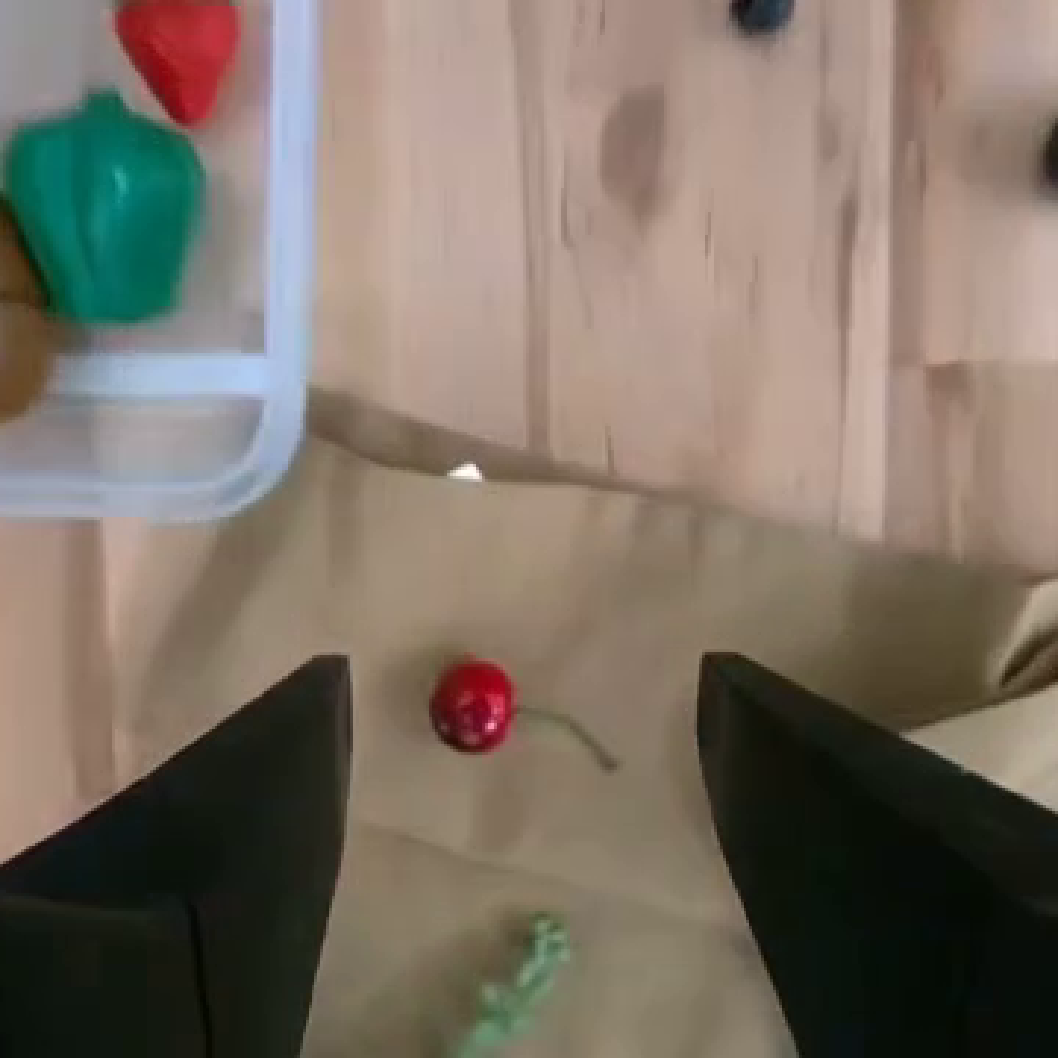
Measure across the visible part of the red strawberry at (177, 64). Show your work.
Real size ~ 2.5 cm
Edge pixels: (133, 64), (233, 64)
Size in pixels = 233 - 133 = 100 px
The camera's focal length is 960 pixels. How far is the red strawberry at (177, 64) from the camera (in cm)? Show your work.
Distance from the camera = focal length * real size / size in pixels = 960 * 2.5 / 100 = 24.0 cm
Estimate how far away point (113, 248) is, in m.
0.235
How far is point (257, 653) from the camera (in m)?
0.265
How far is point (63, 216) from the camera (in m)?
0.231
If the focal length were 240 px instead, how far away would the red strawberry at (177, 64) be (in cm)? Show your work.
Distance from the camera = focal length * real size / size in pixels = 240 * 2.5 / 100 = 6.0 cm
